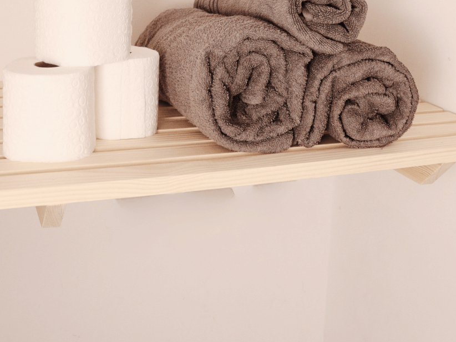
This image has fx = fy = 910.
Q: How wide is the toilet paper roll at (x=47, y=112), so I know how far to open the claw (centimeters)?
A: I'd say 11.0 cm.
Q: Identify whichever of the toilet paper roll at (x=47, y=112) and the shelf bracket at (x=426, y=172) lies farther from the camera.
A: The shelf bracket is further.
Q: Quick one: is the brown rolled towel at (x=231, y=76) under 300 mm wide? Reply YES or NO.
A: YES
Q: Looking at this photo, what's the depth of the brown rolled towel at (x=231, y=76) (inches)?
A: Maybe 38.7 in.
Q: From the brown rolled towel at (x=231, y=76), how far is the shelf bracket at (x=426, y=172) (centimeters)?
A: 29.3 cm
